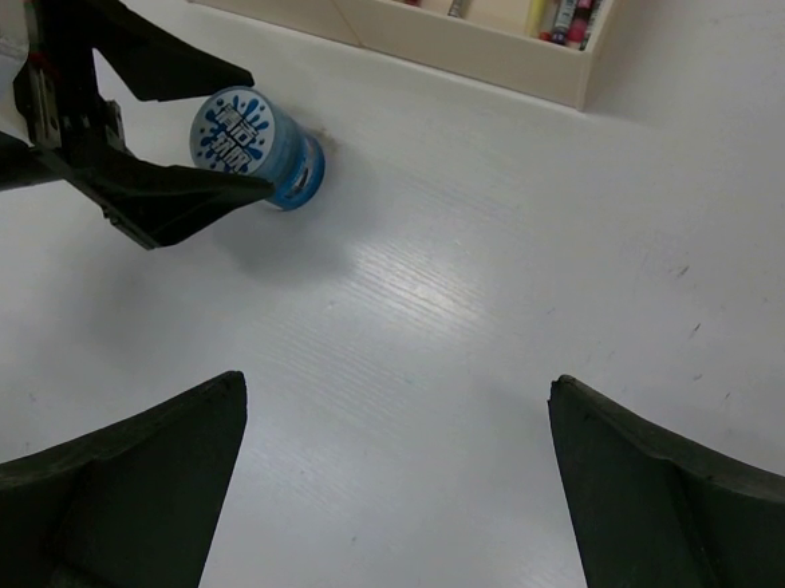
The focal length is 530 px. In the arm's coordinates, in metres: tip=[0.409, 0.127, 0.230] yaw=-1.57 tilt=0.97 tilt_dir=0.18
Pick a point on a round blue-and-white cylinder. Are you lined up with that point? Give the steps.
Round blue-and-white cylinder: pixel (241, 134)
Spot straight below the gripper: (488, 369)
Error right in the picture ≈ -0.144 m
Error up in the picture ≈ 0.146 m
Picture right, in the arm's axes = (cos(yaw), sin(yaw)) = (cos(-1.57), sin(-1.57)) = (0.001, -1.000)
Picture up, in the arm's axes = (-sin(yaw), cos(yaw)) = (1.000, 0.001)
Move = error right × picture right + error up × picture up = -0.144 × (0.001, -1.000) + 0.146 × (1.000, 0.001) = (0.146, 0.144) m
Goal = tip + move = (0.409, 0.127) + (0.146, 0.144) = (0.555, 0.271) m
Distance to move = √(0.146² + 0.144²) = 0.205 m
Lined up (within 0.02 m)? 0.205 ≥ 0.02, so no
